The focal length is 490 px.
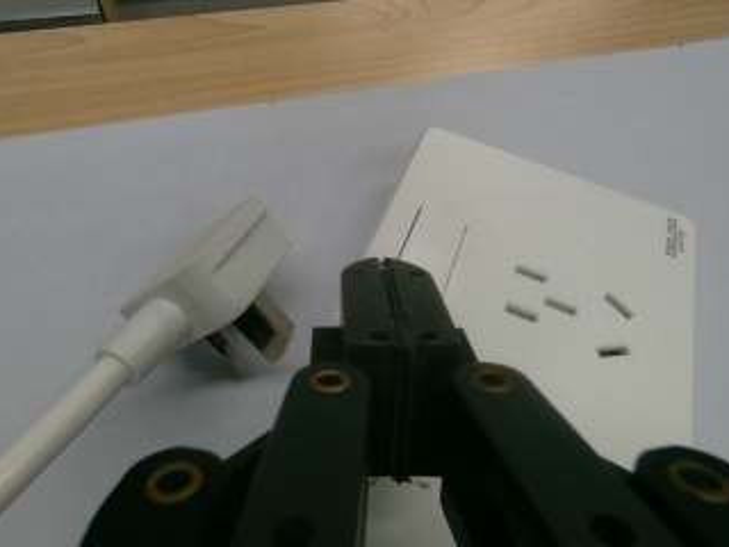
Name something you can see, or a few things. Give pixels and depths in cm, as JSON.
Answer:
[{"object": "white plug", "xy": [224, 274], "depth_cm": 10.6}, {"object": "socket panel", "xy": [577, 308], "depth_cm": 12.9}]

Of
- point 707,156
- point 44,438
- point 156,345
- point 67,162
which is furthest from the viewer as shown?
point 707,156

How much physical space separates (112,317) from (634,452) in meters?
0.133

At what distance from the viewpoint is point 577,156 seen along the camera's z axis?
19.7 centimetres

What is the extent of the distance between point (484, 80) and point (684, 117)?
8.7 cm

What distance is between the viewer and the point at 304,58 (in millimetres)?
240

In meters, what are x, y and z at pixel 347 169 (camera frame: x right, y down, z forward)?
(-0.006, -0.037, 0.176)

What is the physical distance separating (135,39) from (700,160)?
255 millimetres

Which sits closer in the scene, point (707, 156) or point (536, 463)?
point (536, 463)

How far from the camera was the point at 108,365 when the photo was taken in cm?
9.2

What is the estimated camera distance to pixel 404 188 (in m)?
0.142

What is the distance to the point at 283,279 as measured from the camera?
0.489 ft

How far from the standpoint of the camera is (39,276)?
137mm

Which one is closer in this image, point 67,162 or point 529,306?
point 529,306

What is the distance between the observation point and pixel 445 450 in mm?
76

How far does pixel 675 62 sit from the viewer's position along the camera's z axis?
0.241 metres

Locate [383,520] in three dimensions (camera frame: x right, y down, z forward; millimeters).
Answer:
(3, 42, 84)

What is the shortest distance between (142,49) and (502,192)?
0.188 meters
